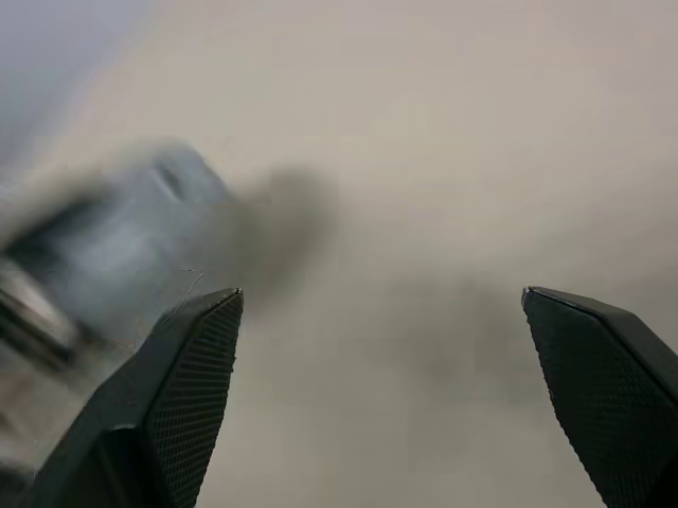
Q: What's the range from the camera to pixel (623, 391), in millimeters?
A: 67 millimetres
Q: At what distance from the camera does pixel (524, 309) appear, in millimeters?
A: 102 millimetres
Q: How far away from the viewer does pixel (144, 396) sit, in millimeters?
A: 60 millimetres
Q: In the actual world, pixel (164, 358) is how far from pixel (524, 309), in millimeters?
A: 82 millimetres
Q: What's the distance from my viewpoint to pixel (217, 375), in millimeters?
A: 83 millimetres
